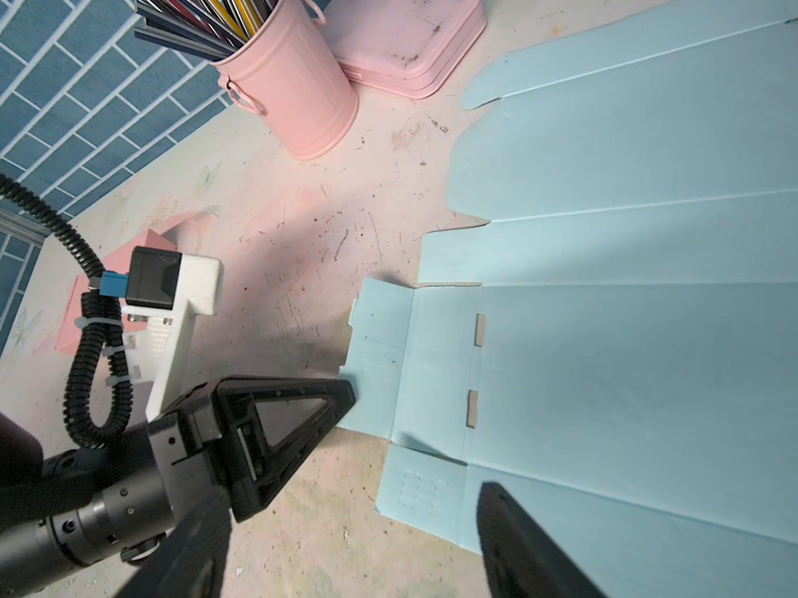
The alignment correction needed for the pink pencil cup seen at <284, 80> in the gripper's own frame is 5.0cm left and 10.4cm up.
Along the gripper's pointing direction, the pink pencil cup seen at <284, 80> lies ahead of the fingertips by 28.8cm.
